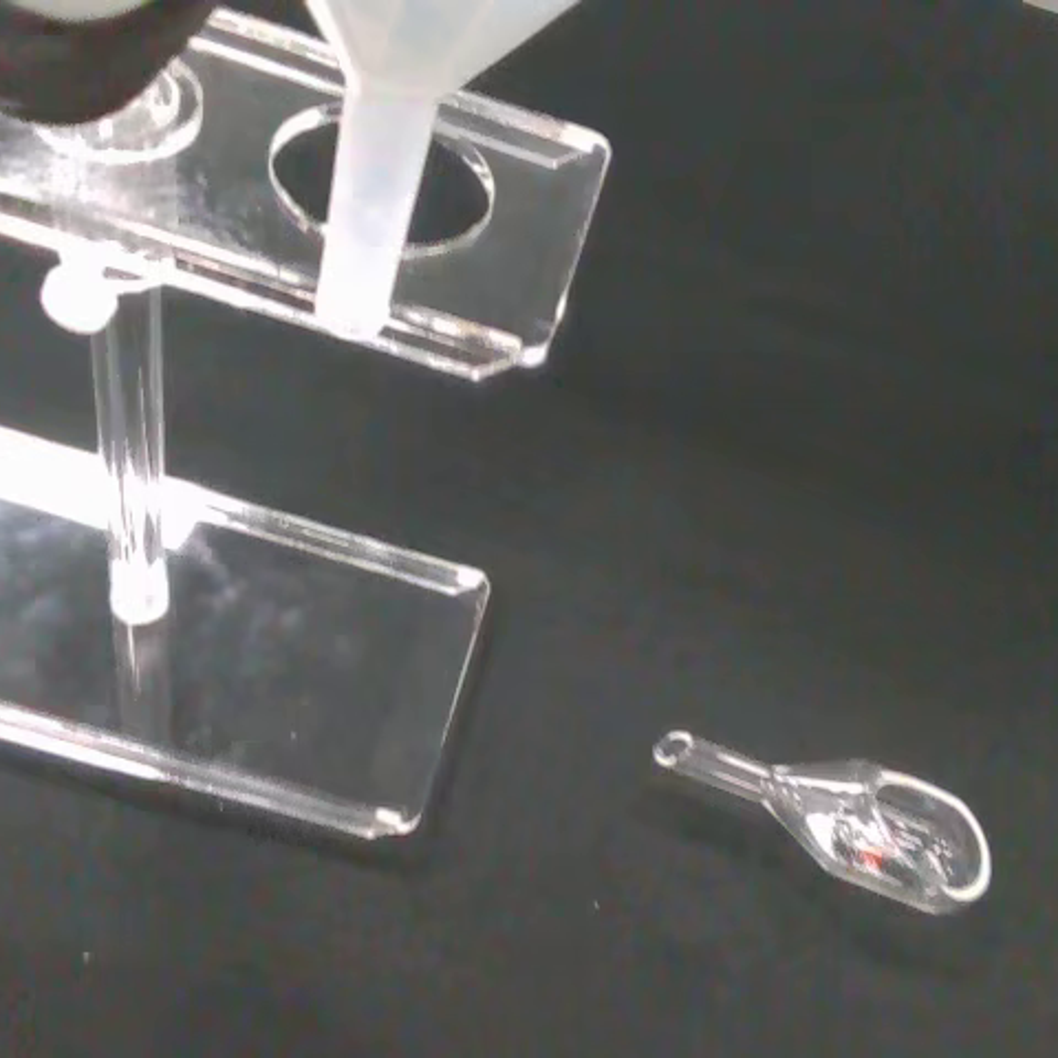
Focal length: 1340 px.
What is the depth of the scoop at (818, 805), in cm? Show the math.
True size ≈ 11.0 cm
Edges: (657, 741), (991, 874)
Apparent size = √((991 − 657)² + (874 − 741)²) = 360 px
Distance = focal length × true size / apparent size = 1340 × 11.0 / 360 = 40.9 cm
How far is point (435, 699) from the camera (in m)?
0.421
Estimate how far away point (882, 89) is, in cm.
71.4
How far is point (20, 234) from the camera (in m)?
0.259
